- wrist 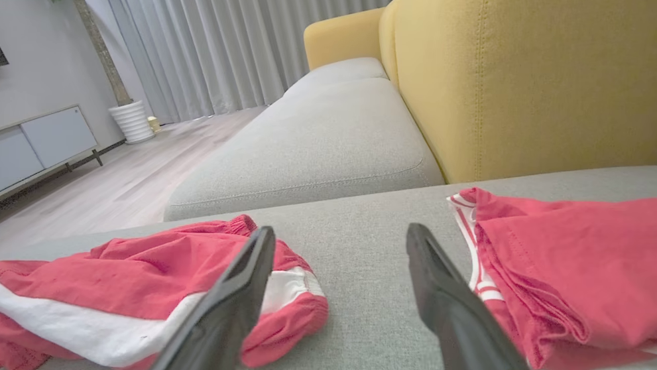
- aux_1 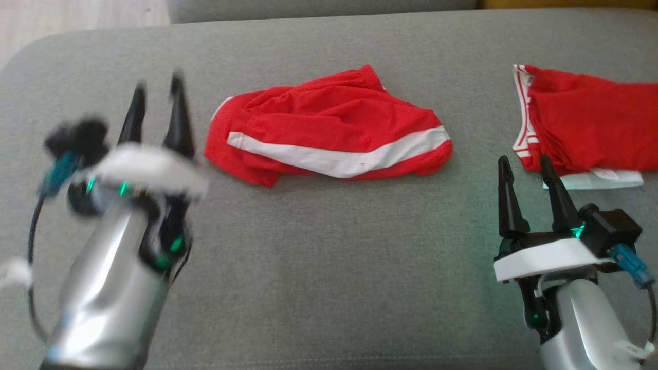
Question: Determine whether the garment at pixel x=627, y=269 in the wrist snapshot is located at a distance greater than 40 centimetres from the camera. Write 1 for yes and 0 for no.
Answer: 0

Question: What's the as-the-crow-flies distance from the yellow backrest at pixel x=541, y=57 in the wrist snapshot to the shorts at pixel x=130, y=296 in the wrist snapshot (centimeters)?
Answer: Approx. 52.1 centimetres

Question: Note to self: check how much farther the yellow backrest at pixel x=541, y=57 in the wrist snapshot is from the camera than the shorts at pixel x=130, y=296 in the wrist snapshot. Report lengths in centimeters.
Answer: Approx. 18.3 centimetres

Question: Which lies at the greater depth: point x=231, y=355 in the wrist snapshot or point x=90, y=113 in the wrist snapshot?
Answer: Point x=90, y=113 in the wrist snapshot

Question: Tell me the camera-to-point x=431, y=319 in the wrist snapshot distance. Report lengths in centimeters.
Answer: Approx. 7.9 centimetres

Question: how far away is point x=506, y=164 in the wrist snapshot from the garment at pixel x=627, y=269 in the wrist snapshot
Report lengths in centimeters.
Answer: Approx. 33.4 centimetres

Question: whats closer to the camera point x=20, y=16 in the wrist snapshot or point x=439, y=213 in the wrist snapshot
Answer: Point x=439, y=213 in the wrist snapshot

